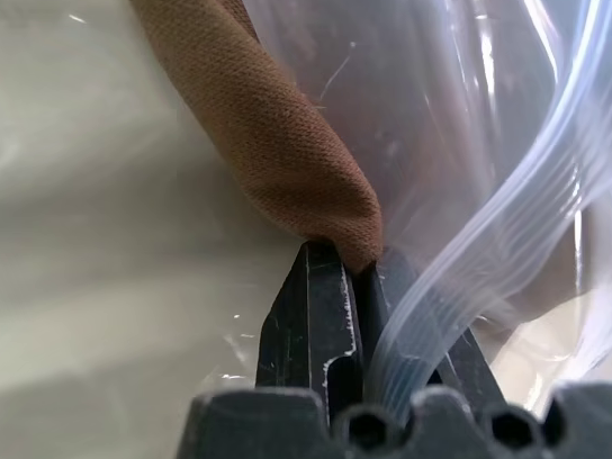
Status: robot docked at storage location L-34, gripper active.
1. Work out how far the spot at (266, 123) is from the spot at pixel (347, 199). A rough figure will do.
I get 2 centimeters.
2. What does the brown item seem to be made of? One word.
Fabric
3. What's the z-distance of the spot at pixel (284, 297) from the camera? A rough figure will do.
The camera is 7 centimeters from the spot at pixel (284, 297).
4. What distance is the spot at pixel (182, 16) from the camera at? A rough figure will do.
About 8 centimeters from the camera.
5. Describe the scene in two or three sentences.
A black gripper is pinching the end of a brown, knitted-looking piece of cloth. Beside it is a clear plastic bag with a ridged strip along its edge. The background is a pale, slightly shiny surface.
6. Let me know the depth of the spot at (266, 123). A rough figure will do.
8 centimeters or so.
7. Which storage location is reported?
Location L-34
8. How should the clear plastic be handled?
Hold it gently by its edge and keep it from snagging on the gripper, since it is thin and flexible.
